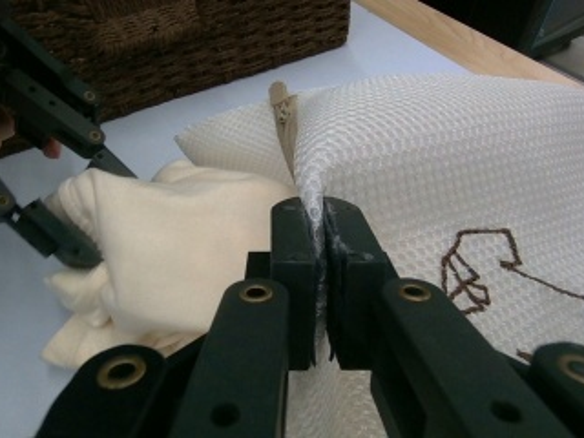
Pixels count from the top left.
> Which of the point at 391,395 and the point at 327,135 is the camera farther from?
The point at 327,135
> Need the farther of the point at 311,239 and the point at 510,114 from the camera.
The point at 510,114
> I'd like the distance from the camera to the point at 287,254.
3 inches
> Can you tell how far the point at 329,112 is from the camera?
7 inches
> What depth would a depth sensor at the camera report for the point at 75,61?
12 inches
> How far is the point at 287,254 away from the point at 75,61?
12 inches
